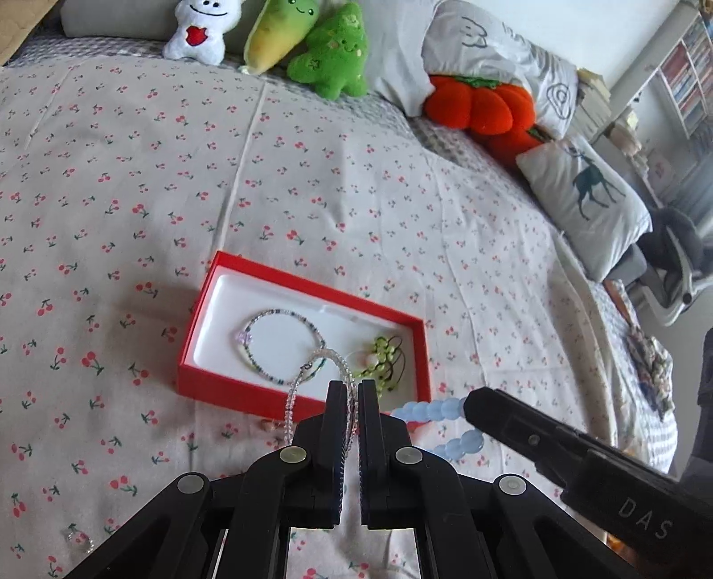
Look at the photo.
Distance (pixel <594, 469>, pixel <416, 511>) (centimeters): 6.1
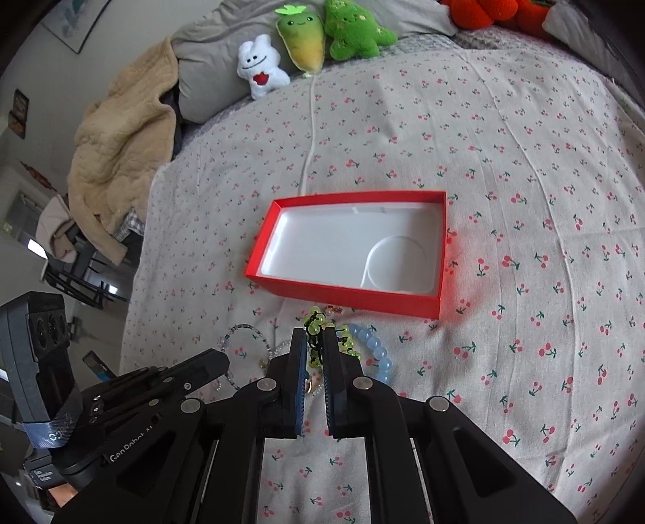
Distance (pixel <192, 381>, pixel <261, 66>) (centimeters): 69.1
